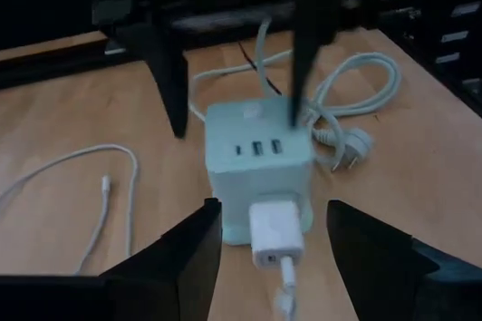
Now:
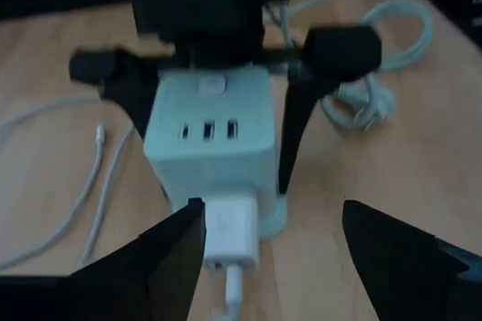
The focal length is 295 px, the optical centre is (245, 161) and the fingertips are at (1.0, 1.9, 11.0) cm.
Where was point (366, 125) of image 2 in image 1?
[349, 164]
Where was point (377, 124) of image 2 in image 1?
[358, 162]
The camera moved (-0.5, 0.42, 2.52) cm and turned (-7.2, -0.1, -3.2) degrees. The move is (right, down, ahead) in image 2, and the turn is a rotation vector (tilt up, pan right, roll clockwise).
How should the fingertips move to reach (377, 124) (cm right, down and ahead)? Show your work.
Match in image 1: (358, 162)
Lens distortion: small
With the camera's turn undone = (358, 162) rotated by (7.2, 0.1, 3.2) degrees = (360, 131)
Disparity in x = 360 - 377 = -17 px
Pixels from centre = 360 - 245 = 115 px
Depth = (focal length * move right - pixels from centre * move ahead) / disparity = (295 * (-0.5) - 115 * 2.52) / (-17) = (-147.5 - 289.8) / (-17) = -437.3 / (-17) = 25.7 cm
Right of the camera = (x - centre x) * depth / focal length = (377 - 245) * 25.7 / 295 = 11.5 cm
Down from the camera = (y - centre y) * depth / focal length = (124 - 161) * 25.7 / 295 = -3.2 cm
Offset = (right, down, depth) - fingertips = (11.5, -3.2, 25.7) - (1.0, 1.9, 11.0) = (10.5, -5.1, 14.7) cm
Between the fingers? no
